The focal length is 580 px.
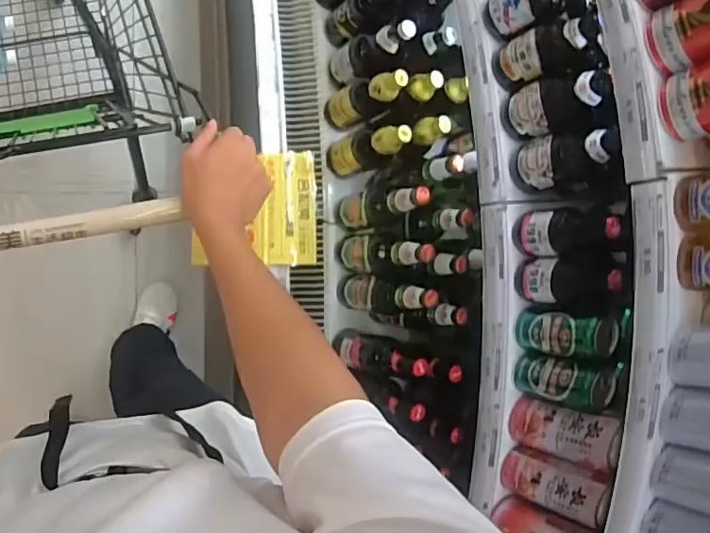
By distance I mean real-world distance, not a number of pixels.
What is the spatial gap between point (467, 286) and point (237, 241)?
2.327 feet

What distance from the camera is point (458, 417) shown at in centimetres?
106.4

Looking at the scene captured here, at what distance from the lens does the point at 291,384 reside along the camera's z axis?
0.41 m

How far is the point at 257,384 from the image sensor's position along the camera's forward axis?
16.52 inches

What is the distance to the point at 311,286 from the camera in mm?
1157

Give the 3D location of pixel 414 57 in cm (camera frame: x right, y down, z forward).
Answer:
(12.2, -36.6, 101.4)

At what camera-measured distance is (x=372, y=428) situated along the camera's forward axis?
0.35 m

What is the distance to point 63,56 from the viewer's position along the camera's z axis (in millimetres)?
960

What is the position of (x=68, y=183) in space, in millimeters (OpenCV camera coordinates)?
(-702, -197, 1298)

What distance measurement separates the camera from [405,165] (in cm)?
111.4

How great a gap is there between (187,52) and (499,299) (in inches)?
44.86

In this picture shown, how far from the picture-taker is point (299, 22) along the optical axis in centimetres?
113.1

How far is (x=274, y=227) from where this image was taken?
111.3cm

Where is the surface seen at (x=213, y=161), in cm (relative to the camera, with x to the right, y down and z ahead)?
(-14.2, -10.6, 56.6)
